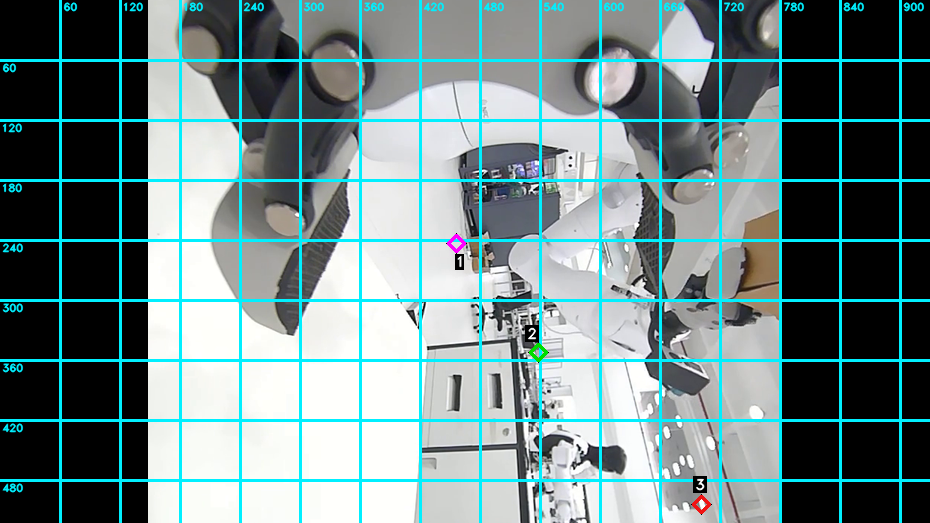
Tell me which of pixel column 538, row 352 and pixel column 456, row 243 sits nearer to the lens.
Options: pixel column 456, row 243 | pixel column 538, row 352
pixel column 456, row 243

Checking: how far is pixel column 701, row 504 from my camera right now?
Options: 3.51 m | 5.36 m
5.36 m

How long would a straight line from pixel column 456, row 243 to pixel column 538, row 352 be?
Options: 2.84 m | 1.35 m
2.84 m

